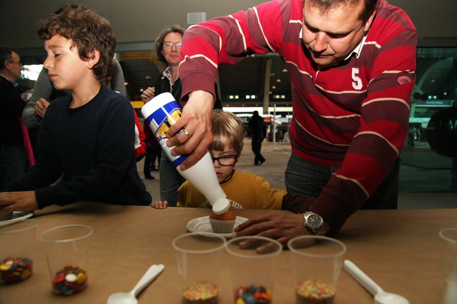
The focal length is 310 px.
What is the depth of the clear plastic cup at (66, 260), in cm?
60.2
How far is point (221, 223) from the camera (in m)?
0.964
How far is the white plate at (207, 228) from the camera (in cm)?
102.2
